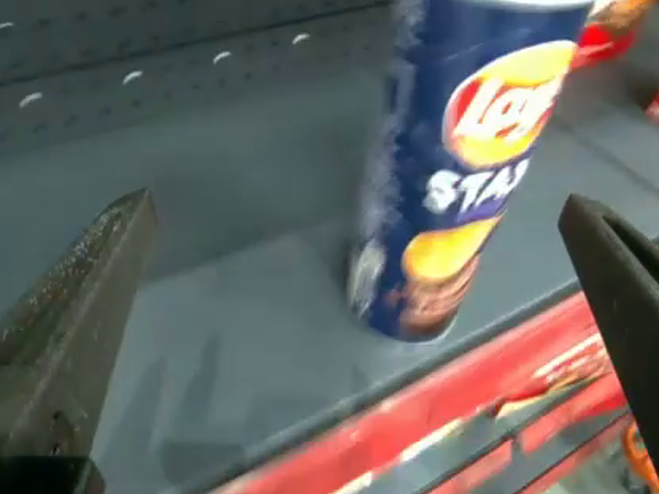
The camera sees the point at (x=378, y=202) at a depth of 0.22 metres.
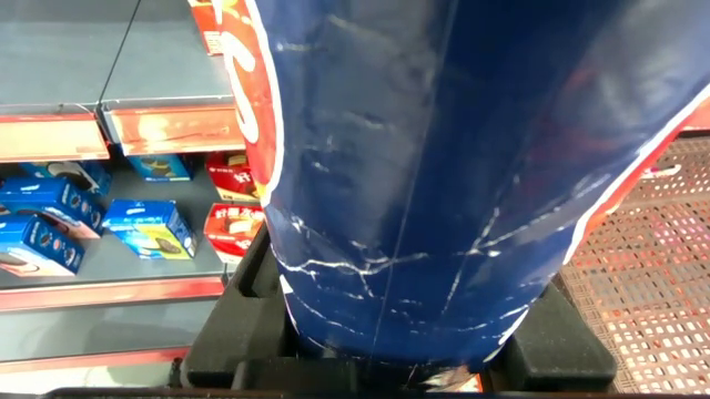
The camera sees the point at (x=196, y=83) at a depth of 0.32 metres.
